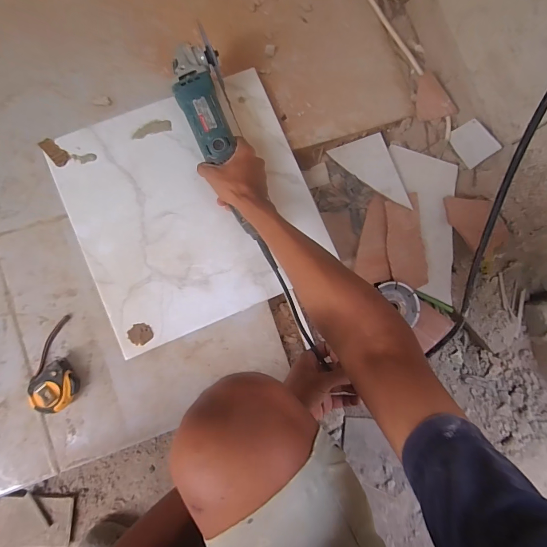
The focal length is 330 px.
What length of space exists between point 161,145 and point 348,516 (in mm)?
587

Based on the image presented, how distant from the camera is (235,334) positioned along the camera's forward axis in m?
0.579

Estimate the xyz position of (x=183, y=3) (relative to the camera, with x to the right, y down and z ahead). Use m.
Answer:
(-0.177, -0.527, 0.650)

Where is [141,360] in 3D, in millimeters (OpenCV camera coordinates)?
(-222, 147, 559)

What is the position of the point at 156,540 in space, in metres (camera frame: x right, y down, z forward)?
(-0.124, 0.283, 0.352)

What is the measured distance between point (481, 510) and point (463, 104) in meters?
0.694

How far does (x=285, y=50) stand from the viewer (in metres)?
0.648

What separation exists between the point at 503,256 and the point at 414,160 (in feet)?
0.807

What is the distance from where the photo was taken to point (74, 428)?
0.546m

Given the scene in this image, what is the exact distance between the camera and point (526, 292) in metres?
0.619

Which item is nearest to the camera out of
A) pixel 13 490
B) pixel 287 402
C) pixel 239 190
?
pixel 287 402

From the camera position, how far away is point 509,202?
24.14 inches

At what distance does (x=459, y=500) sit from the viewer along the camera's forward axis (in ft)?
0.690

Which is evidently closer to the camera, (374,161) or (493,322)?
(493,322)

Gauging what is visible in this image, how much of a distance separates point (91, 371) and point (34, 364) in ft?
0.292

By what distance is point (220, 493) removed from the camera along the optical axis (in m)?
0.222

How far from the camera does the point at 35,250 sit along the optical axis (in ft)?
1.858

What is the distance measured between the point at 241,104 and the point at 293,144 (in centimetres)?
11.8

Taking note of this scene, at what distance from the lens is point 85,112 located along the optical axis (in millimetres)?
592

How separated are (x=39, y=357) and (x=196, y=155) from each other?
0.428 metres

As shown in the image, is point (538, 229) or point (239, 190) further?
point (538, 229)

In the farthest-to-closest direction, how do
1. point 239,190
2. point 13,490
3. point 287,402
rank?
point 13,490
point 239,190
point 287,402
